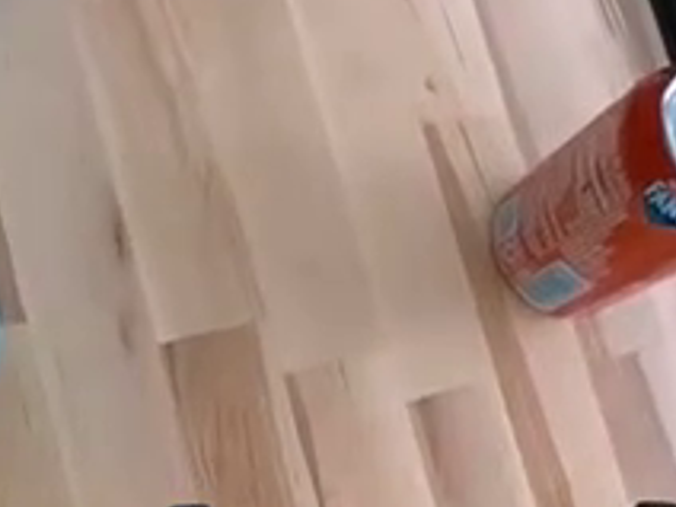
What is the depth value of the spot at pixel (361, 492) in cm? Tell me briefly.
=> Relative to the camera, the spot at pixel (361, 492) sits at a depth of 39.5 cm.
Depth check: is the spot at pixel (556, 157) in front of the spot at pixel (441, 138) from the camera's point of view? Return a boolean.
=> True
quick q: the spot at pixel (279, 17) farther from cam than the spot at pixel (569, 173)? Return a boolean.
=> True
